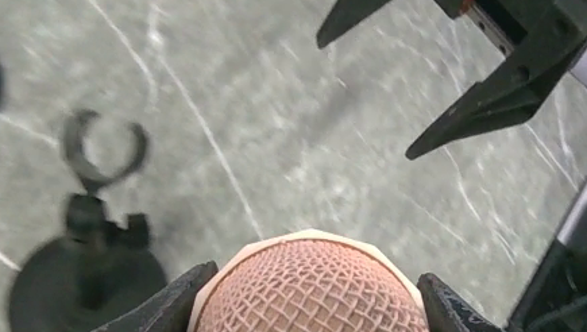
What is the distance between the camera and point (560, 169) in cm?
Estimated at 65.2 centimeters.
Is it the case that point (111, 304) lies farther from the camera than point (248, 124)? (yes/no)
no
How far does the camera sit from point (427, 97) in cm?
The depth is 63.7 centimeters.
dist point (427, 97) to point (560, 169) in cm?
Best guess: 18.1 centimeters.
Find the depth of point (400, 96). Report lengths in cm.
That's 62.7 centimeters.
